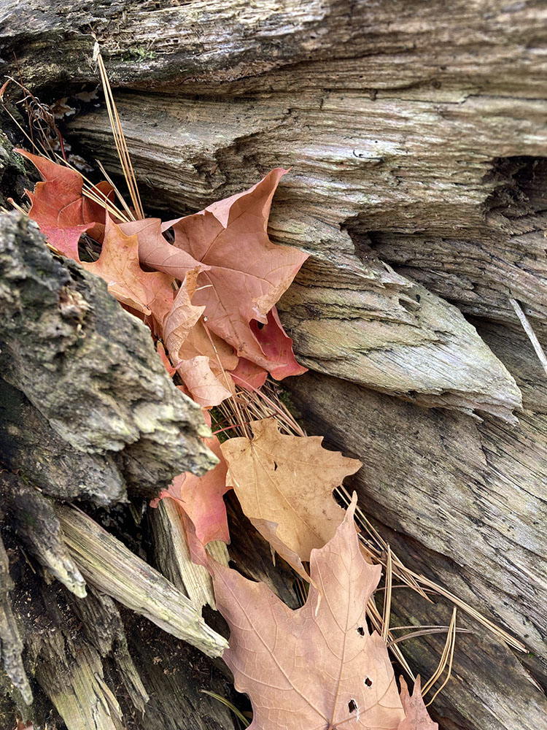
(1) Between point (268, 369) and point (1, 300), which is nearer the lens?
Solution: The nearer one is point (1, 300).
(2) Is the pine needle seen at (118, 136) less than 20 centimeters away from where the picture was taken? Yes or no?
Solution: No
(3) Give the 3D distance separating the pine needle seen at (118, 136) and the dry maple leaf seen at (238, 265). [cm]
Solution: Roughly 9.9 centimeters.
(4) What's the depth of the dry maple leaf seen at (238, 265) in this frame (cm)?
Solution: The depth is 36.3 centimeters.
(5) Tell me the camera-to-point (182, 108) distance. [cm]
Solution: Approximately 37.3 centimeters.
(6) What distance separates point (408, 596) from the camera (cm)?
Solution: Roughly 39.3 centimeters from the viewpoint.
